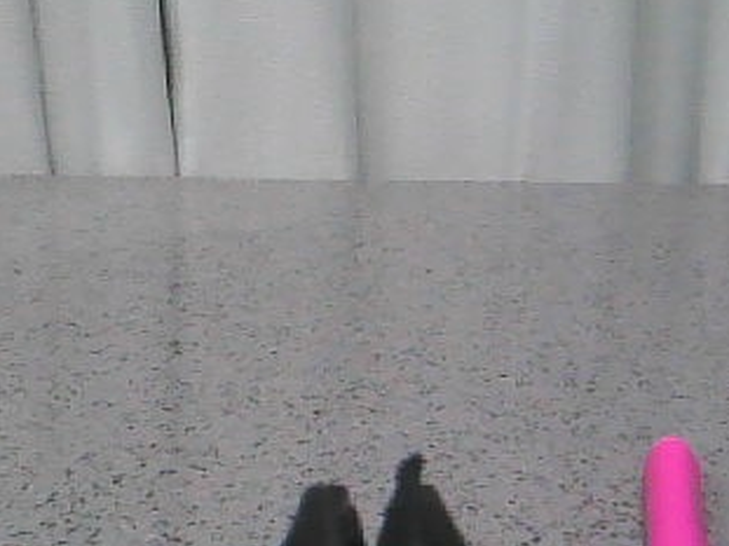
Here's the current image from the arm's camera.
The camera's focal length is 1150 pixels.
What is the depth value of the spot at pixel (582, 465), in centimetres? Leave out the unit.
35.5
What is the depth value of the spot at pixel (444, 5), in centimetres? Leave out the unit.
65.0
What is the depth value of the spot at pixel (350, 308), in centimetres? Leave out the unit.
47.4
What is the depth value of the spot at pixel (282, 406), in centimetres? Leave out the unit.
38.8
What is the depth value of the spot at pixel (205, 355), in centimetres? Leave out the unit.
42.8
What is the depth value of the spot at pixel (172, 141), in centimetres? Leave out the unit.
66.1
